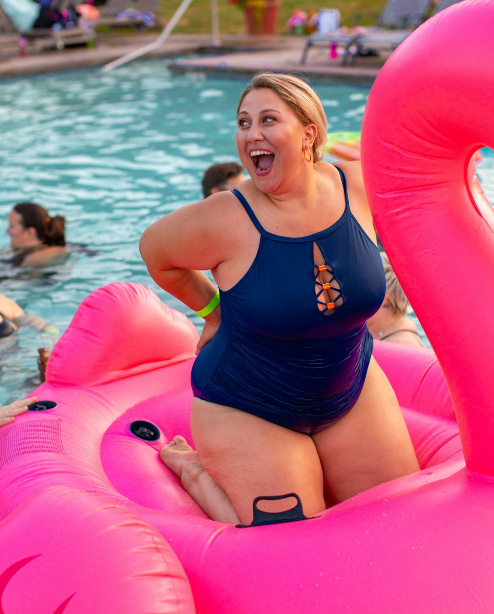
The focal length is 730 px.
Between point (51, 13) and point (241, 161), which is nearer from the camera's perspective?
point (241, 161)

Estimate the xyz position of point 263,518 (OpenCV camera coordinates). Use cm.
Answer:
(4, 56, 194)

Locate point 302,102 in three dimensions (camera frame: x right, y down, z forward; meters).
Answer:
(0.15, -0.55, 1.99)

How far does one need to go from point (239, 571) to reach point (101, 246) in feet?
13.9

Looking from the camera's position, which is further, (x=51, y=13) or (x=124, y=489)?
(x=51, y=13)

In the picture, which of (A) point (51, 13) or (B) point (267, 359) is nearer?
(B) point (267, 359)

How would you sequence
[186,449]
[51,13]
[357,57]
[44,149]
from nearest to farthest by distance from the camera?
[186,449], [44,149], [357,57], [51,13]

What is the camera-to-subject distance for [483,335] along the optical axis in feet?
5.68

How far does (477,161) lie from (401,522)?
496cm

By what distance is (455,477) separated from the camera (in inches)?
71.4

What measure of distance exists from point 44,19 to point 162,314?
46.4 feet

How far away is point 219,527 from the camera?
1867 millimetres

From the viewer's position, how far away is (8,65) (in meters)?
12.7

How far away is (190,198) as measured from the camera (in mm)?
6582

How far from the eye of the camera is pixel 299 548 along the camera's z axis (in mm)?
1705

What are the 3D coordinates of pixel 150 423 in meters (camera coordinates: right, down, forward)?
(-0.35, 0.42, 2.65)

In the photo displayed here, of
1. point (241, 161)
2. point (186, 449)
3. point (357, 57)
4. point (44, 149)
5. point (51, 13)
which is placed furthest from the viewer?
point (51, 13)

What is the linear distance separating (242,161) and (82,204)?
4818 millimetres

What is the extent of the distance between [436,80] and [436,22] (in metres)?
0.13

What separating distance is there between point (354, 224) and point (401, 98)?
42cm

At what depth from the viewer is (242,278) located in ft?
6.37

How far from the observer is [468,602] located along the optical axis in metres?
1.55

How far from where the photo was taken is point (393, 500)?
1771mm
